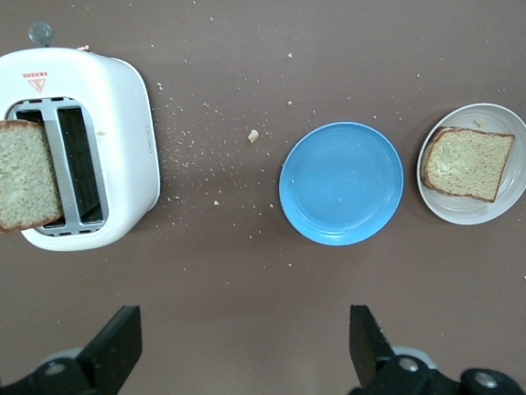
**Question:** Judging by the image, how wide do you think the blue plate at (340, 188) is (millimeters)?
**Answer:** approx. 196 mm

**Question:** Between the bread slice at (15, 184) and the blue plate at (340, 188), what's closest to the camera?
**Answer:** the bread slice

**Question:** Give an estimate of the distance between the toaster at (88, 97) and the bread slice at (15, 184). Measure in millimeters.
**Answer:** approx. 109 mm

